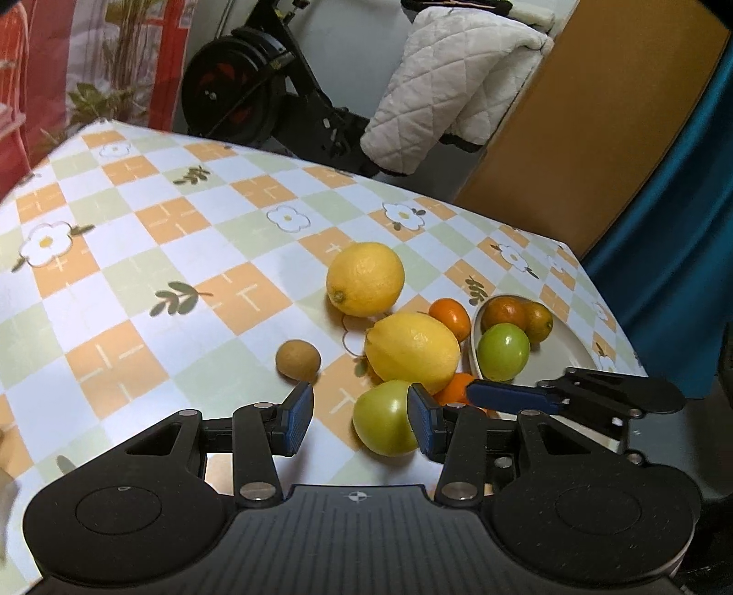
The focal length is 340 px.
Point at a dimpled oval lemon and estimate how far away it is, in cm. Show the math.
Location: (408, 346)
Edge pixels: (366, 336), (458, 363)
Size in the image = √((458 − 366)² + (363 − 336)²) = 96 px
True size ≈ 6.7 cm
Depth = focal length × true size ÷ size in the image = 340 × 6.7 ÷ 96 = 23.7 cm
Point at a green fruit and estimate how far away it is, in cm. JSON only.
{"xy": [502, 352], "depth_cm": 25.8}
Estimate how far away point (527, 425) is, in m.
0.087
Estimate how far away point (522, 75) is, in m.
0.618
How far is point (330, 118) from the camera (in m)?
0.779
